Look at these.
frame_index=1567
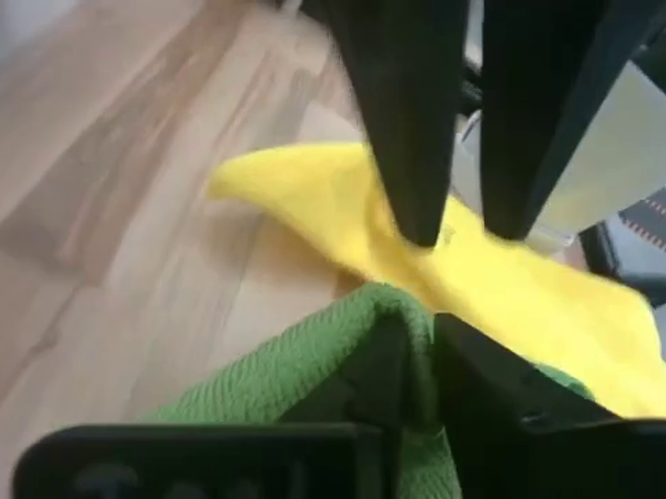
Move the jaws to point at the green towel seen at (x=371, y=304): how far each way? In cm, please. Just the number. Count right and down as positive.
(-1.1, -1.0)
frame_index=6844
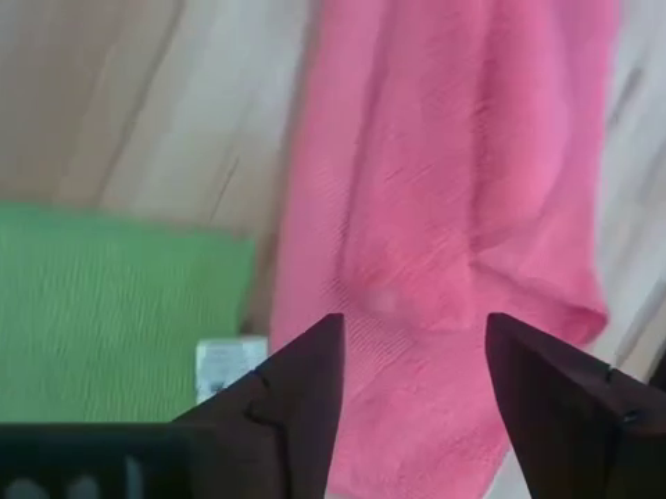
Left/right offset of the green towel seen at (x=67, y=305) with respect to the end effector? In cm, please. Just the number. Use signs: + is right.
-9.8
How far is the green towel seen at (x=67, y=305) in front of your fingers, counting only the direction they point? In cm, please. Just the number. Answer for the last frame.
1.7
